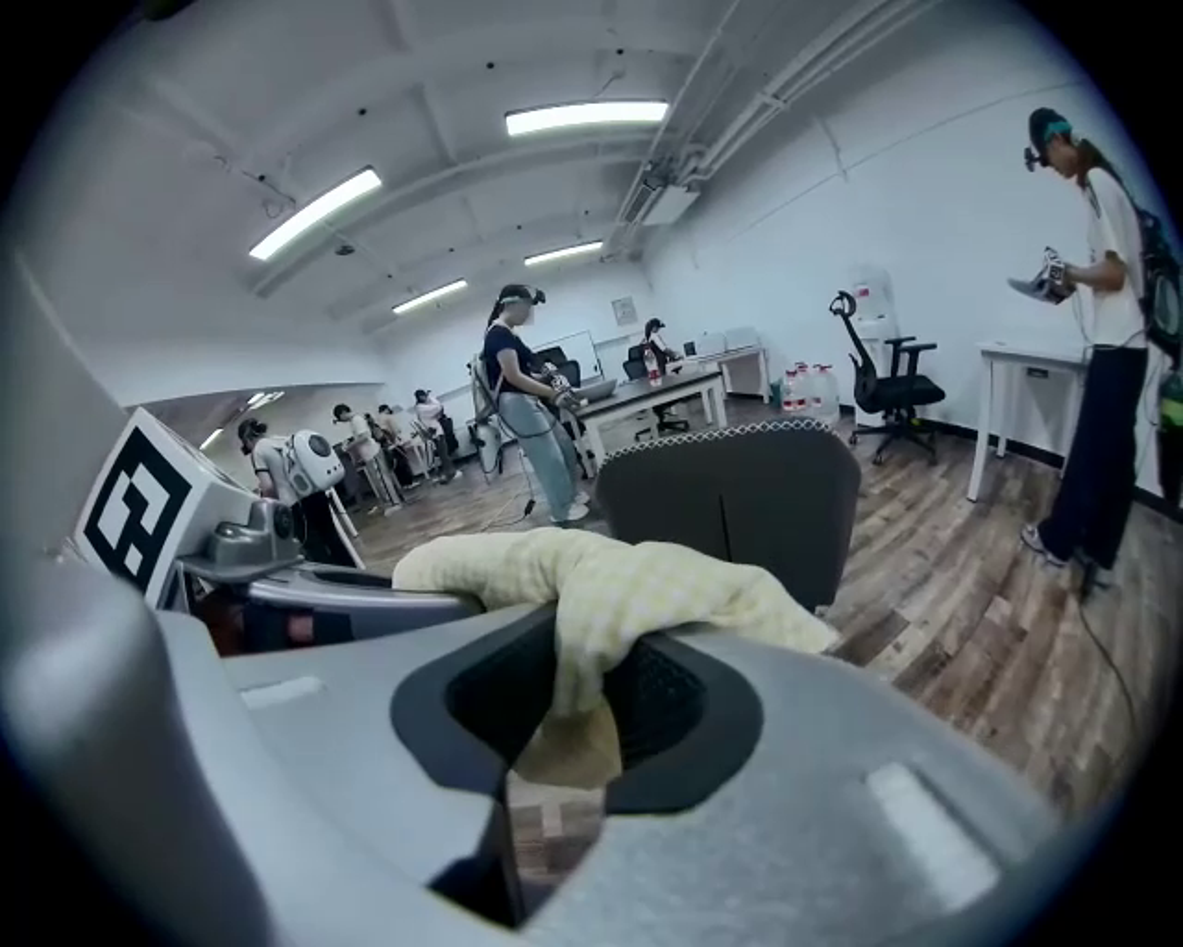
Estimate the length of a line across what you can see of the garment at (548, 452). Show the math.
Physical span ≈ 77.0 cm
Opposite edges: (517, 392), (573, 501)
Span in pixels = sqrt((573 - 517)^2 + (501 - 392)^2) = 123 px
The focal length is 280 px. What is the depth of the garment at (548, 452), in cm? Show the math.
Depth = focal length * physical span / span in pixels = 280 * 77.0 / 123 = 175.3 cm
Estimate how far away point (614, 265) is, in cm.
456.2
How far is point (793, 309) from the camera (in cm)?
220.3
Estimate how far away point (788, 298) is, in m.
2.20
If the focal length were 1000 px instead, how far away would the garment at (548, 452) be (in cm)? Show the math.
Depth = focal length * physical span / span in pixels = 1000 * 77.0 / 123 = 626.0 cm
